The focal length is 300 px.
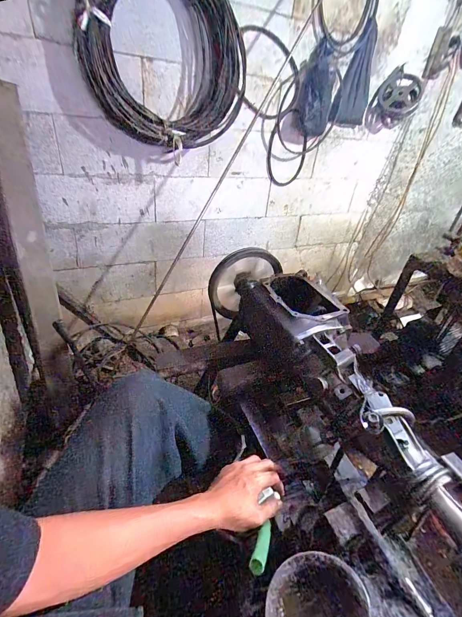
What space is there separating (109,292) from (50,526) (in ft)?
4.241

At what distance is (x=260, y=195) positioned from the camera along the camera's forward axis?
4.956 feet

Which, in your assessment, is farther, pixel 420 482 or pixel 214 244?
pixel 214 244

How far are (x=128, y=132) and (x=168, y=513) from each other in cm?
127.2

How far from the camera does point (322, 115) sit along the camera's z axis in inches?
53.30

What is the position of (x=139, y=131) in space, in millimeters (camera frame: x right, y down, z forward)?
(-350, -676, 1154)

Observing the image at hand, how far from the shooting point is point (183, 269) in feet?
5.259

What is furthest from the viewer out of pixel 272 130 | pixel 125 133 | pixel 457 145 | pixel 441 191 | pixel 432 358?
pixel 441 191

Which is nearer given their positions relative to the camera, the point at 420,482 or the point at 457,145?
the point at 420,482

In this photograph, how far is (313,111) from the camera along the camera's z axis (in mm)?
1314

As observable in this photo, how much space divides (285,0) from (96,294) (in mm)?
1409

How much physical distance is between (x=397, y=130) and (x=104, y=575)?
80.41 inches

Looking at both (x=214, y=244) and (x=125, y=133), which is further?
(x=214, y=244)

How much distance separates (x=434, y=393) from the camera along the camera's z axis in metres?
1.330

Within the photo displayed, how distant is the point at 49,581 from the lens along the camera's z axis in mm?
317

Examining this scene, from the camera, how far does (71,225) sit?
1.285m

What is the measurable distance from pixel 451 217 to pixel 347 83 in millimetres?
1507

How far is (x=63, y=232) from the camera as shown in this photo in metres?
1.304

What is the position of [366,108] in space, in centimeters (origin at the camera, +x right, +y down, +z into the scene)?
(65.3, -96.5, 144.8)

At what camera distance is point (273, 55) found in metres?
1.146

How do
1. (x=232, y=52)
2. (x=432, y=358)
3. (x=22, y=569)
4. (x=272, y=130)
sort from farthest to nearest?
(x=432, y=358), (x=272, y=130), (x=232, y=52), (x=22, y=569)

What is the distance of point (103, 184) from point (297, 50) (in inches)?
36.66

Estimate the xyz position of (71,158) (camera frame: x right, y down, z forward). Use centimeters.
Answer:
(-63.1, -59.3, 119.8)
